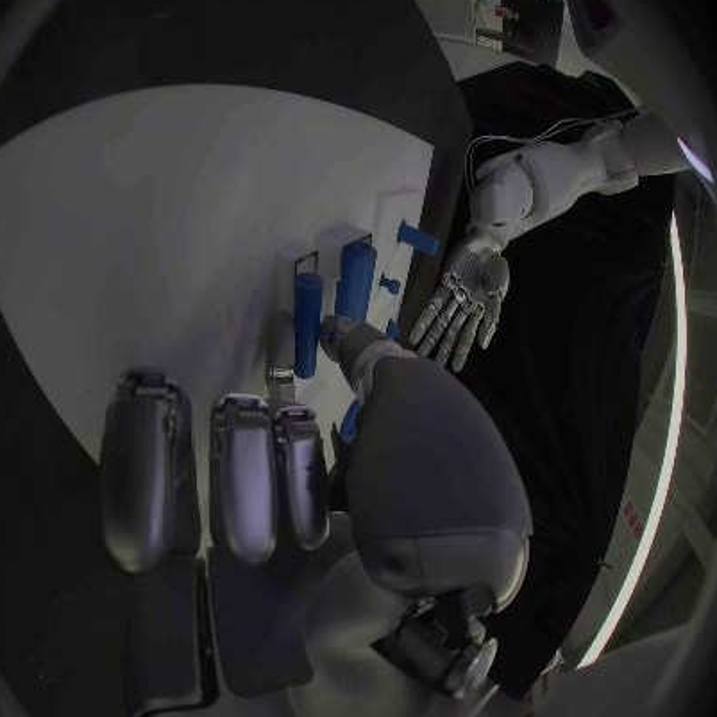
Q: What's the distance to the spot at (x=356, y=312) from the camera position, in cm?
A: 17.0 centimeters
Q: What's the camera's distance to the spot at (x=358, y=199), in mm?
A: 175 millimeters
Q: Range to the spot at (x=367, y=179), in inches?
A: 6.9 inches
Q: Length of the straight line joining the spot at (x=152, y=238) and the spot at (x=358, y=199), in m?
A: 0.149 meters
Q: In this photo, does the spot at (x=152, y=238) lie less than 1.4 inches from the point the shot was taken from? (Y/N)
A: N
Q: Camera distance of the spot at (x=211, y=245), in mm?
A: 86 millimeters
